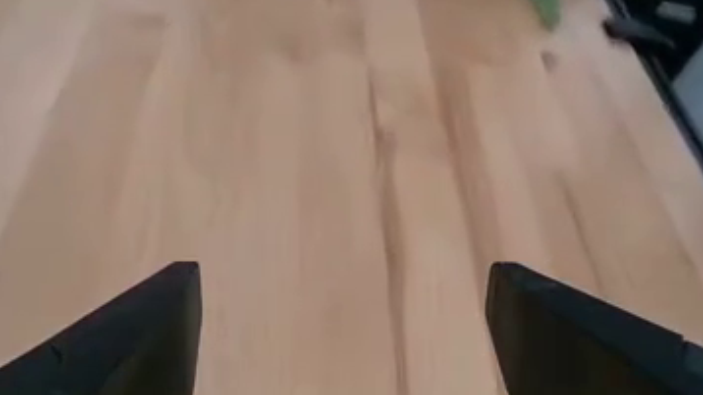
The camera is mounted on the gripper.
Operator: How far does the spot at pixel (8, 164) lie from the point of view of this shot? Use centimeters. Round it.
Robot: Around 31 cm
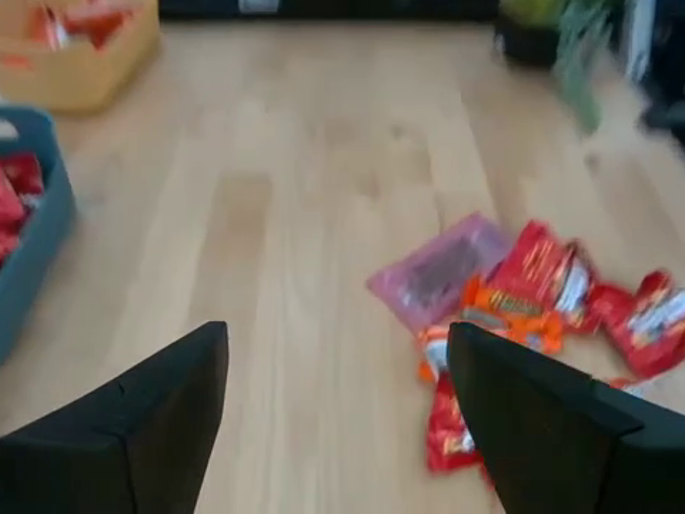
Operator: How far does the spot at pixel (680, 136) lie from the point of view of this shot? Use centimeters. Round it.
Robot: Around 46 cm
